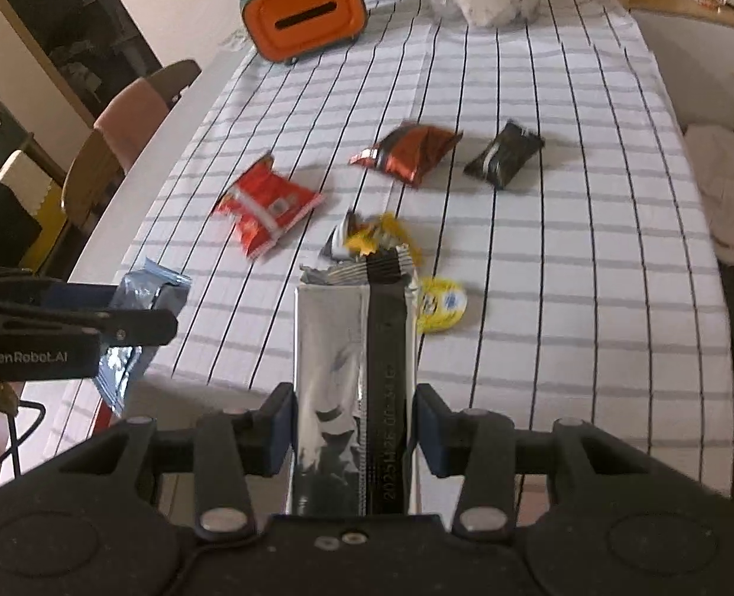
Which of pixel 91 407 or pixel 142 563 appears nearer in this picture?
pixel 142 563

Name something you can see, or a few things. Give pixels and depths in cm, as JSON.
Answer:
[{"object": "long silver packet", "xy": [348, 379], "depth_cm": 13.1}]

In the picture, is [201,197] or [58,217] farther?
[58,217]

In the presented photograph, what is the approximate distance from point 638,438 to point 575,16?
631 mm

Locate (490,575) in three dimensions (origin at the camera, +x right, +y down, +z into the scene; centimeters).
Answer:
(1.6, 3.6, 4.7)

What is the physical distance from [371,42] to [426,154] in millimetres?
344

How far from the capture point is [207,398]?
279mm

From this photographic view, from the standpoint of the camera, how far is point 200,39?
106.6cm

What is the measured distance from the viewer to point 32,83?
4.852 feet

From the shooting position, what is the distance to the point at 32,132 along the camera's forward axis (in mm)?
1526

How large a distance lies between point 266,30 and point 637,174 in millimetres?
560

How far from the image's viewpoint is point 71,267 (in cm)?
168.4

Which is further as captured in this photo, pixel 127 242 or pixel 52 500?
pixel 127 242

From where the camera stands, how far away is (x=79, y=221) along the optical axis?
680 millimetres

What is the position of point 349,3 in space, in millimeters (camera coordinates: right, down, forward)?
(-24, -456, 573)

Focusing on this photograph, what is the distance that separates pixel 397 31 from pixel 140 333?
650 mm

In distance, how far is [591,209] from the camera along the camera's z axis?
0.372 m

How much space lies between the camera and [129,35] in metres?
2.414
